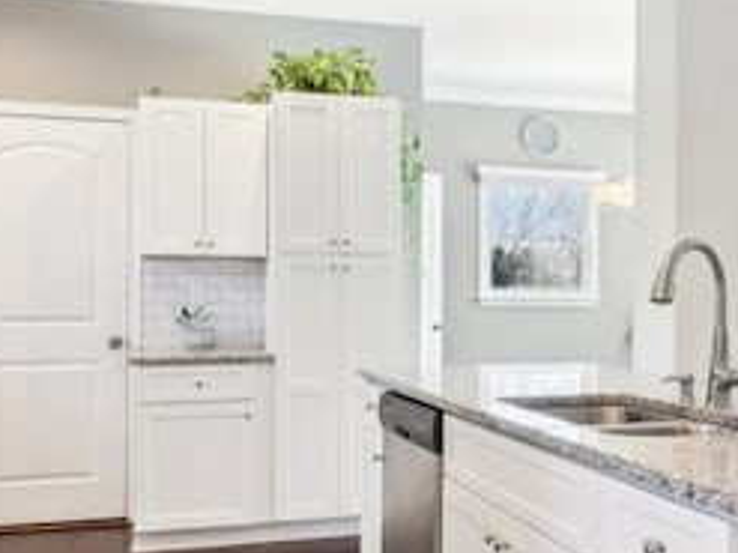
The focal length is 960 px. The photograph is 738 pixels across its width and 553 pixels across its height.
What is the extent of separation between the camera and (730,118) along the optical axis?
3399mm

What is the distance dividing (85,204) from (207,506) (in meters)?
1.68

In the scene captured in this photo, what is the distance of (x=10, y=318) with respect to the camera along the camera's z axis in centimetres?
498

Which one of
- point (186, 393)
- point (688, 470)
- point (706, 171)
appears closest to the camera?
point (688, 470)

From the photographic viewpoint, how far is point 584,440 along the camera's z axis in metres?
1.76

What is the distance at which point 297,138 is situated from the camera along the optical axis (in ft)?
15.4

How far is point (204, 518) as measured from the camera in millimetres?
4491

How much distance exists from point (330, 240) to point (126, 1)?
1752mm

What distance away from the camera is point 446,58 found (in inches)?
260

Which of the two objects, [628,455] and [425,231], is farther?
[425,231]

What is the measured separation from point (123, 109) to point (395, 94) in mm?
1500

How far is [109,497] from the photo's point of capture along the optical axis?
5.04 metres

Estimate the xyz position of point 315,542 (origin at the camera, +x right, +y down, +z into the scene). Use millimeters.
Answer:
(-247, 1288, 4638)

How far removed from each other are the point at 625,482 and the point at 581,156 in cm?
660

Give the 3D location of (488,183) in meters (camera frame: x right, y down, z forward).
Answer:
(0.98, -0.74, 7.72)

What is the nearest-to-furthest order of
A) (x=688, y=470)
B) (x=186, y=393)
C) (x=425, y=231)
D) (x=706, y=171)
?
(x=688, y=470) < (x=706, y=171) < (x=186, y=393) < (x=425, y=231)

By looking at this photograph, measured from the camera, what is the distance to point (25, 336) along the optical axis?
16.4 ft

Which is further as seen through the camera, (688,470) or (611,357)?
(611,357)

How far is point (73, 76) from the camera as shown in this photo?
5.19m

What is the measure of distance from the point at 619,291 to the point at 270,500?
172 inches

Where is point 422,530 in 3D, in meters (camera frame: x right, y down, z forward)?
(0.16, 0.73, 2.73)

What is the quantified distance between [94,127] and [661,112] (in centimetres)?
297

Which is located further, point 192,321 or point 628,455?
point 192,321
